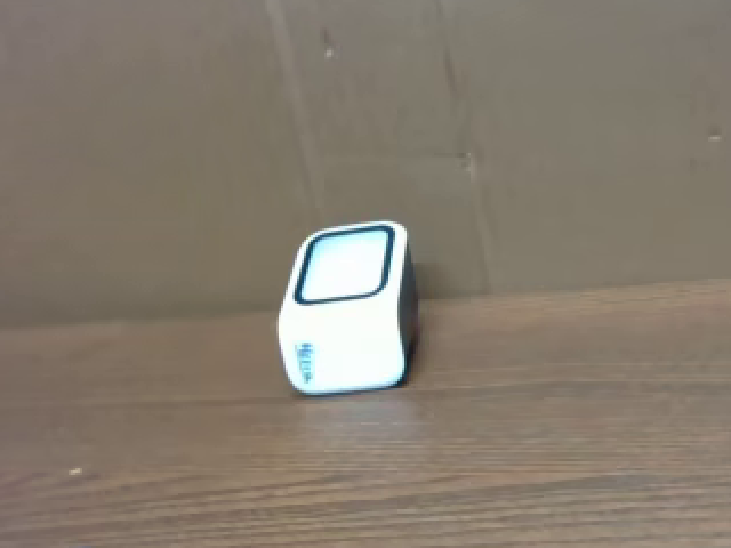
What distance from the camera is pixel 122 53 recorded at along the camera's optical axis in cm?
70.8

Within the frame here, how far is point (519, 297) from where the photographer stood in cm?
63.6

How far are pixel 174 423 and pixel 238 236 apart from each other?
0.747ft

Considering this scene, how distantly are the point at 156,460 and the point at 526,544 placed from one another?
0.277m

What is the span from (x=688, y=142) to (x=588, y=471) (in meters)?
0.291

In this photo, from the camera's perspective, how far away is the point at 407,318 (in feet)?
1.835

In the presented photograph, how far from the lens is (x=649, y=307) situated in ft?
1.830

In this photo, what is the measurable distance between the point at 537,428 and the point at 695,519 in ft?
0.402

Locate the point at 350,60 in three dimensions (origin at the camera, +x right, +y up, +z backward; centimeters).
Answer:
(-0.9, 17.5, -62.8)

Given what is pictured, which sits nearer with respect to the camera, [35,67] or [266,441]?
[266,441]

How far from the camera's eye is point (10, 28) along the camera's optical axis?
0.744m

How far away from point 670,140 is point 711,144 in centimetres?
3.1

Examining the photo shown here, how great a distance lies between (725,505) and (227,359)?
1.428 feet

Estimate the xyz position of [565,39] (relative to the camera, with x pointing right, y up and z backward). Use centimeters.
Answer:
(15.3, 17.7, -55.7)

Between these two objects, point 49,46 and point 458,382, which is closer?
point 458,382

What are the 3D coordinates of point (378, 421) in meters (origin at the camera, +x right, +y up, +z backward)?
(0.010, -0.100, -0.499)

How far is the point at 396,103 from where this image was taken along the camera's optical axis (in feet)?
2.060

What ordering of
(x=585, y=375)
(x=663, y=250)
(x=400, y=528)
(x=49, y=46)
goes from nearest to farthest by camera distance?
(x=400, y=528), (x=585, y=375), (x=663, y=250), (x=49, y=46)

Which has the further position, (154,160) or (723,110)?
(154,160)

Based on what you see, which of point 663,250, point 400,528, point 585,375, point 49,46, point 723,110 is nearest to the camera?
point 400,528

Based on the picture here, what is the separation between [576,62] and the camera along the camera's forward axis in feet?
1.838

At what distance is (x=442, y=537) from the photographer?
375 millimetres

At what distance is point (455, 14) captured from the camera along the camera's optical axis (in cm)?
58.3
